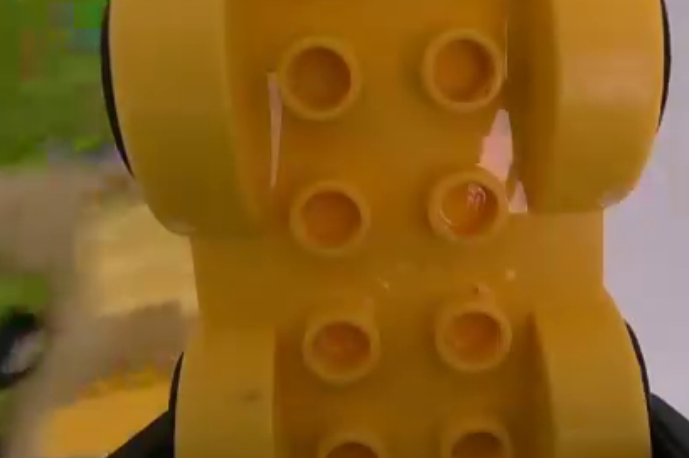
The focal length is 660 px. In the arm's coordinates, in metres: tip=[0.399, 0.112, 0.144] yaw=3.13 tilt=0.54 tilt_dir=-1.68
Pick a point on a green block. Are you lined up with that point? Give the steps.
Green block: pixel (27, 56)
Spot straight below the gripper: (415, 435)
Offset right in the picture ~ -0.123 m
Offset up in the picture ~ 0.093 m
Picture right, in the arm's axes = (cos(yaw), sin(yaw)) = (cos(3.13), sin(3.13)) = (-1.000, 0.012)
Picture up, in the arm's axes = (-sin(yaw), cos(yaw)) = (-0.012, -1.000)
Move = offset right * picture right + offset up * picture up = -0.123 * (-1.000, 0.012) + 0.093 * (-0.012, -1.000) = (0.122, -0.094) m
New position = tip + move = (0.399, 0.112) + (0.122, -0.094) = (0.521, 0.018) m
Length of the move = sqrt(0.122**2 + (-0.094)**2) = 0.154 m
Lined up (within 0.02 m)? 0.154 >= 0.02, so no
